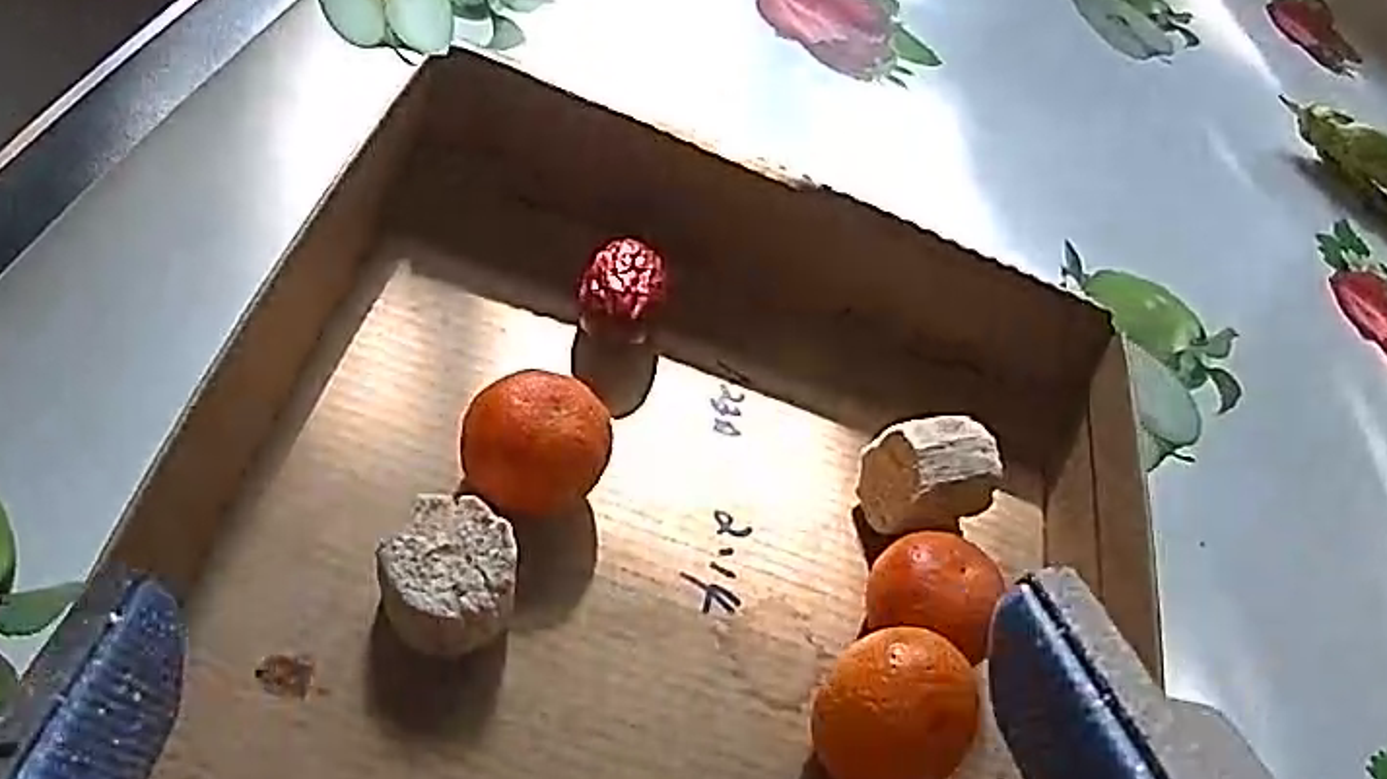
Input: At what distance from the camera does the round crumbly chunk seen at (447, 572) appear? A rough figure will do. Tell me briefly.
Output: Depth: 0.22 metres.
Input: Would a ruler show the round crumbly chunk seen at (447, 572) as wider than 0.01 metres?
Output: Yep.
Input: From the orange seen at (900, 704), how far is the round crumbly chunk seen at (447, 572)? A rough figure will do. Tell me briefly.
Output: 0.09 metres
Input: Report the depth value at the orange seen at (900, 704). A rough figure will do. Tell me briefly.
Output: Roughly 0.22 metres from the viewpoint.
